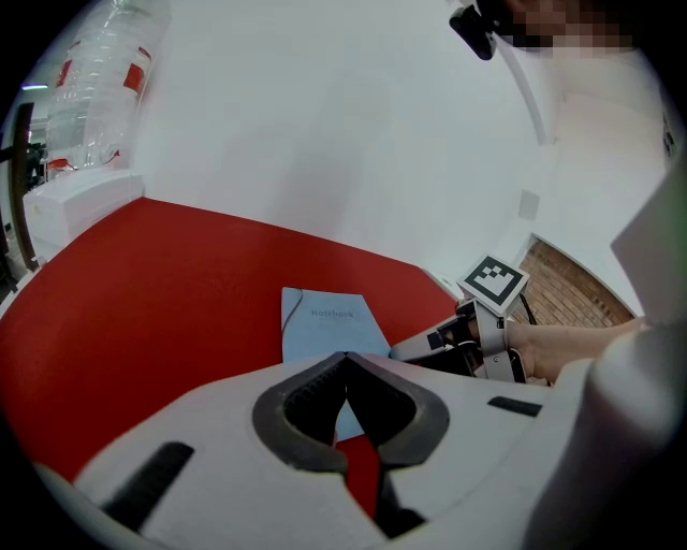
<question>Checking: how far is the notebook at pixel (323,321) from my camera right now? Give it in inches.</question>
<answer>8.8 inches</answer>
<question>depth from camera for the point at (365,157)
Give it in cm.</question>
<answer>44.2 centimeters</answer>
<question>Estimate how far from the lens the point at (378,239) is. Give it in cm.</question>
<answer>63.5 centimeters</answer>
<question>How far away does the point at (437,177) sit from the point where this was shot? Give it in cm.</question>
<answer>54.7 centimeters</answer>
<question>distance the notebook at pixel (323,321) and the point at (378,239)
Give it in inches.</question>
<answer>19.4 inches</answer>
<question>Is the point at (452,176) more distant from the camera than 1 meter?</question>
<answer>no</answer>
